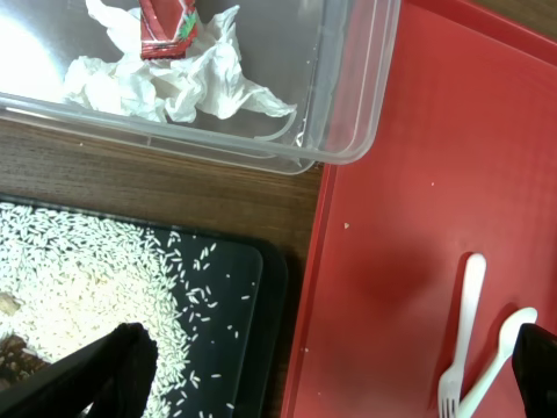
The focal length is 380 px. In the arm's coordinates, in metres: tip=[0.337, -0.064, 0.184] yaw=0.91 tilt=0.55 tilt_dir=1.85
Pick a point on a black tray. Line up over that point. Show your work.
Black tray: at (247, 259)
Going straight down, the gripper lands at: (244, 249)
Gap right in the image ≈ 0.003 m
Gap up in the image ≈ -0.007 m
Image right, in the arm's axes = (cos(yaw), sin(yaw)) = (cos(0.91), sin(0.91)) = (0.614, 0.790)
Image up, in the arm's axes = (-sin(yaw), cos(yaw)) = (-0.790, 0.614)
Move = gap right · image right + gap up · image up = 0.003 · (0.614, 0.790) + (-0.007) · (-0.790, 0.614) = (0.007, -0.002) m
Target = tip + move = (0.337, -0.064) + (0.007, -0.002) = (0.344, -0.066) m
Length of the move = √(0.007² + (-0.002)²) = 0.007 m
Already lined up (within 0.02 m)? 0.007 < 0.02, so yes
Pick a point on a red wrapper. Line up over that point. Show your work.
Red wrapper: at (170, 17)
Going straight down, the gripper lands at: (244, 249)
Gap right in the image ≈ -0.048 m
Gap up in the image ≈ 0.136 m
Image right, in the arm's axes = (cos(yaw), sin(yaw)) = (cos(0.91), sin(0.91)) = (0.614, 0.790)
Image up, in the arm's axes = (-sin(yaw), cos(yaw)) = (-0.790, 0.614)
Move = gap right · image right + gap up · image up = -0.048 · (0.614, 0.790) + 0.136 · (-0.790, 0.614) = (-0.137, 0.046) m
Target = tip + move = (0.337, -0.064) + (-0.137, 0.046) = (0.200, -0.018) m
Length of the move = √((-0.137)² + 0.046²) = 0.145 m
Already lined up (within 0.02 m)? 0.145 ≥ 0.02, so no
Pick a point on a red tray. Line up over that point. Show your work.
Red tray: at (477, 178)
Going straight down, the gripper lands at: (244, 249)
Gap right in the image ≈ 0.211 m
Gap up in the image ≈ 0.060 m
Image right, in the arm's axes = (cos(yaw), sin(yaw)) = (cos(0.91), sin(0.91)) = (0.614, 0.790)
Image up, in the arm's axes = (-sin(yaw), cos(yaw)) = (-0.790, 0.614)
Move = gap right · image right + gap up · image up = 0.211 · (0.614, 0.790) + 0.060 · (-0.790, 0.614) = (0.082, 0.204) m
Target = tip + move = (0.337, -0.064) + (0.082, 0.204) = (0.419, 0.140) m
Length of the move = √(0.082² + 0.204²) = 0.220 m
Already lined up (within 0.02 m)? 0.220 ≥ 0.02, so no
